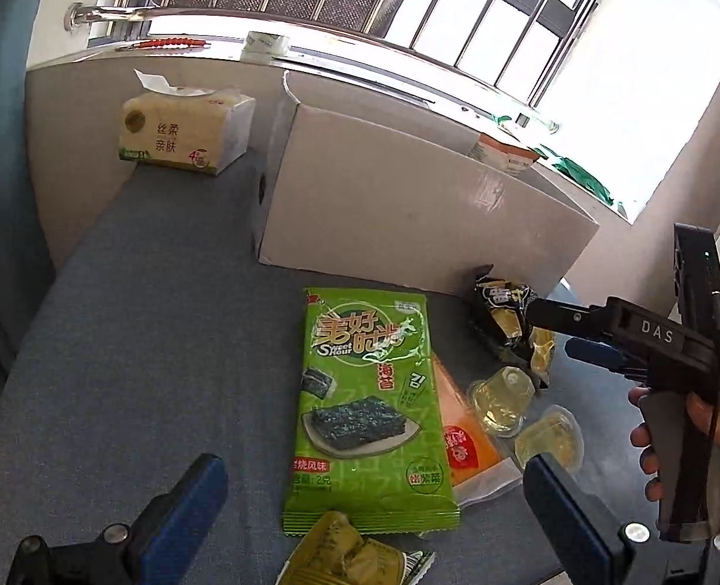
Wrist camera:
What is the depth value of the green seaweed pack at x=367, y=415? In cm, please. Roughly is fine. 16 cm
Determine the distance from the white cardboard box at x=420, y=222 to the orange pack at x=461, y=444. In cm, please. Roughly is fine. 16 cm
How far is the tissue pack at x=180, y=128 from the green seaweed pack at x=367, y=415? In cm, please. Roughly is fine. 33 cm
In this image, which is closer: the tissue pack at x=180, y=128 or the orange pack at x=461, y=444? the orange pack
What's the z-distance of the white cardboard box at x=420, y=222 from the camera? In cm, please. Roughly is fine. 26 cm
For this image, determine the depth of the spot at pixel x=324, y=81. In cm, please. Roughly is fine. 35 cm
